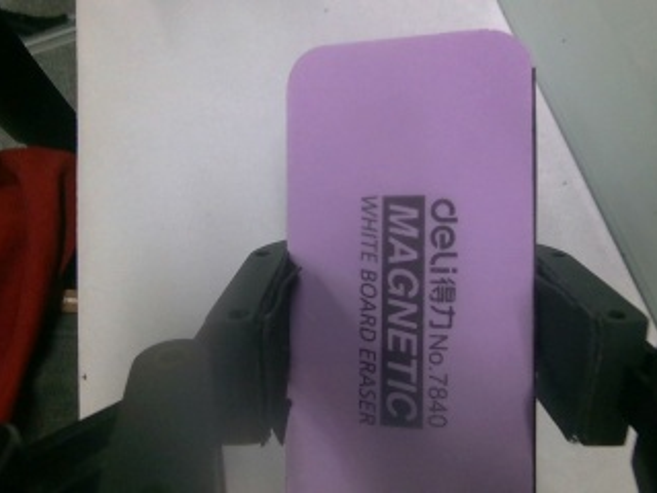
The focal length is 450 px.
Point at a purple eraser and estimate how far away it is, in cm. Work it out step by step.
Pixel: (411, 126)
Endpoints: (296, 261), (532, 261)
Apparent size = 532 - 296 = 236 px
Actual size ~ 4.6 cm
Depth = focal length * actual size / apparent size = 450 * 4.6 / 236 = 8.8 cm
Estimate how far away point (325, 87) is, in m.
0.092
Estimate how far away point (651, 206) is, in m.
0.133
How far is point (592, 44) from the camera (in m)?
0.145
